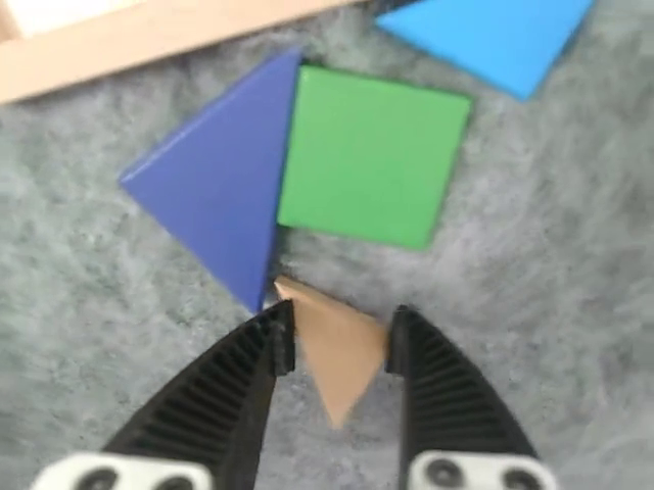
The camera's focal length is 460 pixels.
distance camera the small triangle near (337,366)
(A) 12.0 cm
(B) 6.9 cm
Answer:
(A) 12.0 cm
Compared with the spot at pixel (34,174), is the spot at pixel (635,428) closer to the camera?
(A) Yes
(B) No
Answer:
(B) No
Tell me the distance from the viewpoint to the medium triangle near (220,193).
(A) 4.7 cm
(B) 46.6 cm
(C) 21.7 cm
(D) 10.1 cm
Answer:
(D) 10.1 cm
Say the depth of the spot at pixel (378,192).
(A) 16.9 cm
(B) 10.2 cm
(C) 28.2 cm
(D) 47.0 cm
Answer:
(B) 10.2 cm
